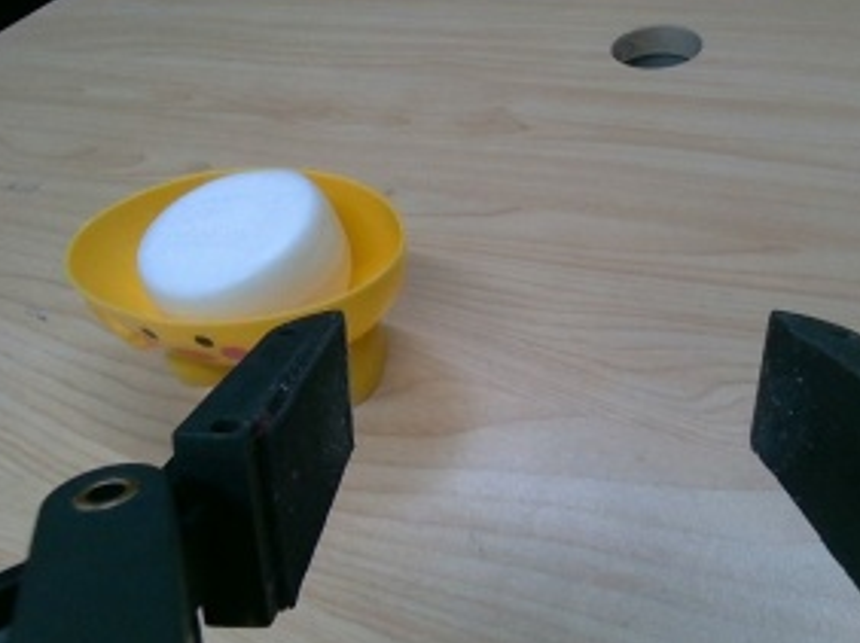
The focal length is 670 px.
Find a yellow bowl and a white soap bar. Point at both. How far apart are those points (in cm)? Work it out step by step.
Yellow bowl: at (205, 345), depth ≈ 20.4 cm
White soap bar: at (242, 254), depth ≈ 20.2 cm
Difference across the image ≈ 3.0 cm
Depth difference = 20.4 - 20.2 = 0.2 cm
Straight-line distance = √(difference across the image² + depth difference²) = √(3.0² + 0.2²) = 3.0 cm
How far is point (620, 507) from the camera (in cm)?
19.7
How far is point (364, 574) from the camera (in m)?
0.195
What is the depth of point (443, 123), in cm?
35.2
